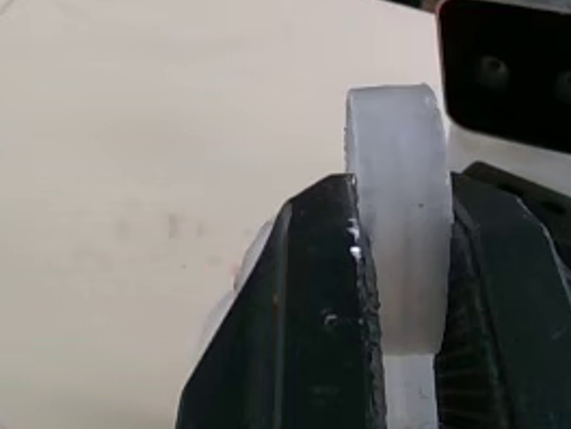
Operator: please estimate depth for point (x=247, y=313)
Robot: 7.6 centimetres
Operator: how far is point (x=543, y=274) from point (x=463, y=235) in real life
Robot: 1.0 centimetres
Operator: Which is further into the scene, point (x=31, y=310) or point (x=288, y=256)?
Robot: Point (x=31, y=310)
